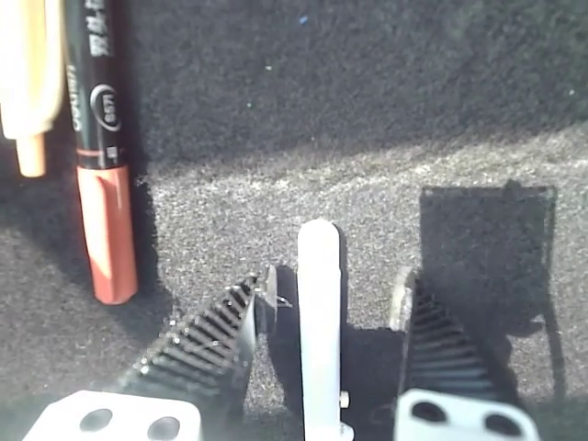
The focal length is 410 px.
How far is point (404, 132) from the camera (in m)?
0.119
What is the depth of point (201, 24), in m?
0.112
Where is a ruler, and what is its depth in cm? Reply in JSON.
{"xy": [319, 367], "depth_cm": 13.3}
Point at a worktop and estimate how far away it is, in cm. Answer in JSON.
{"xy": [413, 91], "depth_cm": 11.5}
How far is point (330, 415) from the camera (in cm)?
13.4
